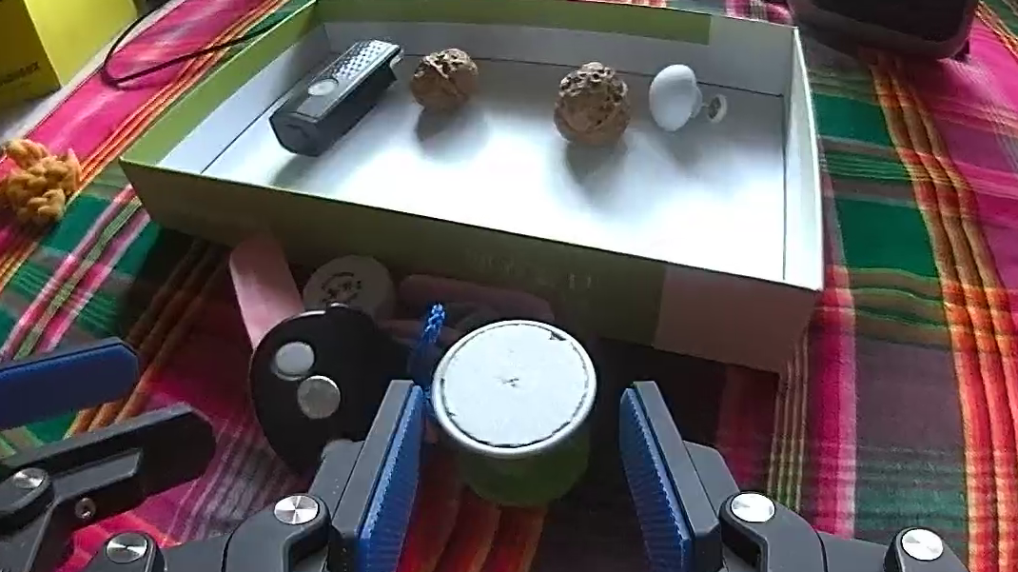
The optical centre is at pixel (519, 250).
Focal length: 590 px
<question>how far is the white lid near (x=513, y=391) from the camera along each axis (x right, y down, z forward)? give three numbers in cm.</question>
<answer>(-0.1, 2.9, 11.8)</answer>
